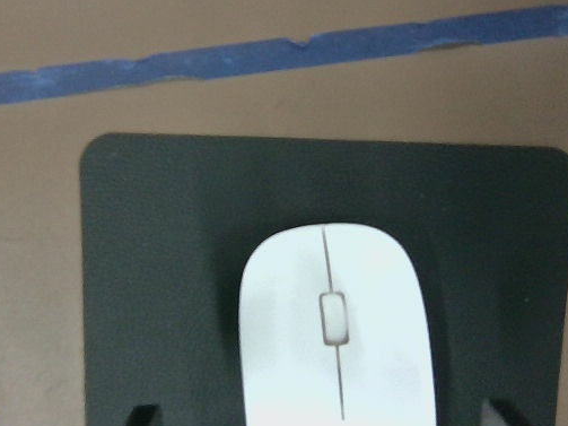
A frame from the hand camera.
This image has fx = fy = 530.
<question>Can you tell how far point column 426, row 276 is from the camera? Tell me briefly.</question>
<answer>Somewhere near 182 mm.</answer>
<question>Can you tell how far point column 558, row 362 is from the camera? Tell me briefly.</question>
<answer>Somewhere near 187 mm.</answer>
<question>Can you tell how far point column 23, row 368 is from the camera? Tell me briefly.</question>
<answer>Somewhere near 179 mm.</answer>
<question>Can you tell how far point column 185, row 310 is from the camera? Tell me briefly.</question>
<answer>Somewhere near 179 mm.</answer>
